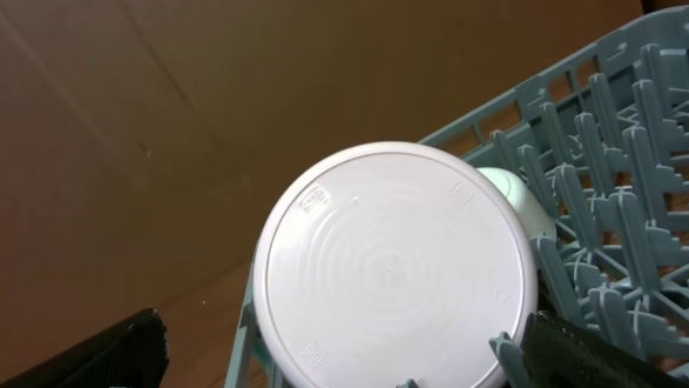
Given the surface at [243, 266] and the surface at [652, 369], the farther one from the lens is the surface at [243, 266].
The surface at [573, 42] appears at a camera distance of 57.2cm.
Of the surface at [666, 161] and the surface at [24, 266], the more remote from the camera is the surface at [24, 266].
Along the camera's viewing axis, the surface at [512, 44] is 56.6cm out.
